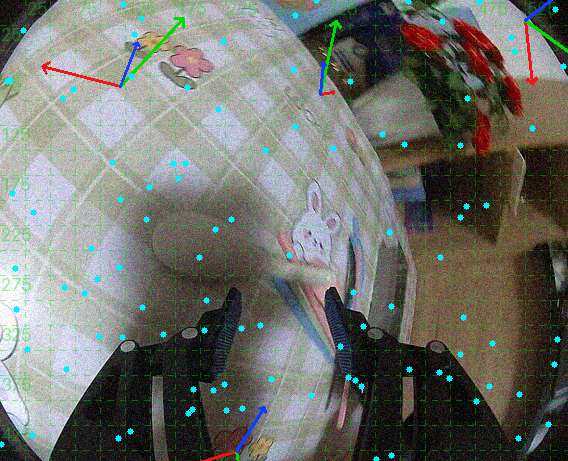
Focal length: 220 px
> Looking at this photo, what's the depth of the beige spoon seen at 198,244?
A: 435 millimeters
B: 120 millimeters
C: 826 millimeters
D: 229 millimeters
B
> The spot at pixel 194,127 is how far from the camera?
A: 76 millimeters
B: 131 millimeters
B
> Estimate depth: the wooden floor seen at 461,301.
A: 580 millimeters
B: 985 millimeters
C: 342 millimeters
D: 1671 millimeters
A
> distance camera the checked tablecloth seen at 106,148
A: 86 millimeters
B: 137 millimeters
A
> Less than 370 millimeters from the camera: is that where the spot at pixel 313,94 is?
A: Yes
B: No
A
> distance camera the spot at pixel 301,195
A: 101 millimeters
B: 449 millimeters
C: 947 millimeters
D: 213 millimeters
D
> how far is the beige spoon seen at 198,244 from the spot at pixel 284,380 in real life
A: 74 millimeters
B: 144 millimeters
B
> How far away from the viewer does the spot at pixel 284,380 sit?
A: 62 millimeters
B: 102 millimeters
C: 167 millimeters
C
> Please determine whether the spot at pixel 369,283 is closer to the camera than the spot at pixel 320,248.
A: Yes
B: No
B
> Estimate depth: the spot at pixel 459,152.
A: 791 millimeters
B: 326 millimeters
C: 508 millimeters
B
